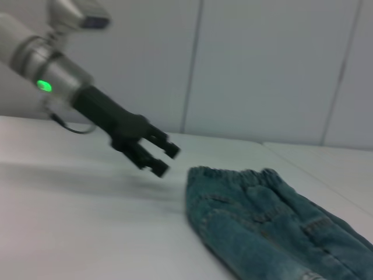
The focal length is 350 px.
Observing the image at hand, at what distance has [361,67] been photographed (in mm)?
883

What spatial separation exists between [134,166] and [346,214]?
332mm

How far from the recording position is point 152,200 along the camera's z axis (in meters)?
0.464

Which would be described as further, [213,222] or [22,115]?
[22,115]

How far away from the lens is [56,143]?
611 mm

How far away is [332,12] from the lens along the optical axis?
81.2 centimetres

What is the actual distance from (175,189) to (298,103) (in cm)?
49.4

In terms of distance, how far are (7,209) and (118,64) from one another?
44.0 centimetres

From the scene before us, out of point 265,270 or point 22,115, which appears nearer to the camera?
point 265,270

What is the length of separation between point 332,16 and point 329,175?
372 millimetres

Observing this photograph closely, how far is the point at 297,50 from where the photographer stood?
2.700 ft

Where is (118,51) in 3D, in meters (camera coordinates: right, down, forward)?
(-0.149, -0.187, 0.738)

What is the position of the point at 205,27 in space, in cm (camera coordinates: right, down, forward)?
(3.4, -24.2, 75.4)

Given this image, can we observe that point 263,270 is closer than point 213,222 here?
Yes

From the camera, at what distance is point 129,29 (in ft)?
2.379

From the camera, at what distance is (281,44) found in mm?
808

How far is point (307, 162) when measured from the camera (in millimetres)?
773
